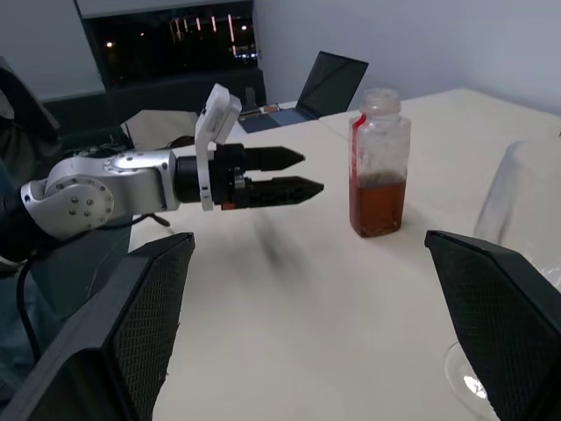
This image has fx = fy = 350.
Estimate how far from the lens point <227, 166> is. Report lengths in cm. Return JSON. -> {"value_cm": 32.8}
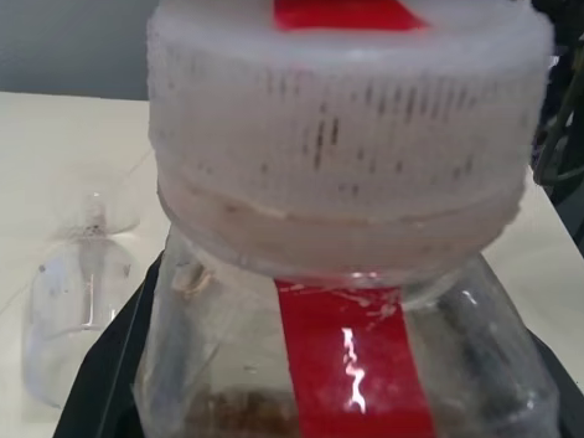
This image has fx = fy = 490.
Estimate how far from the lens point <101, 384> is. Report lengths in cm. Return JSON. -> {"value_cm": 6.4}
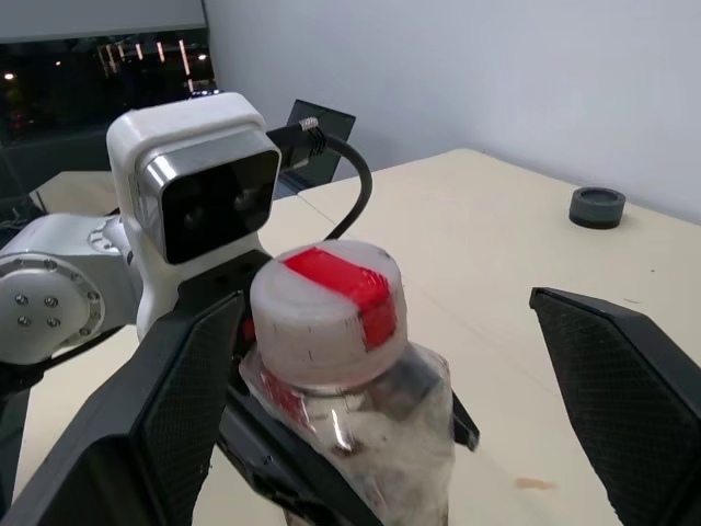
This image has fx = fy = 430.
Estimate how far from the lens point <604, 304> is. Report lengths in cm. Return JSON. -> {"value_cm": 8.3}
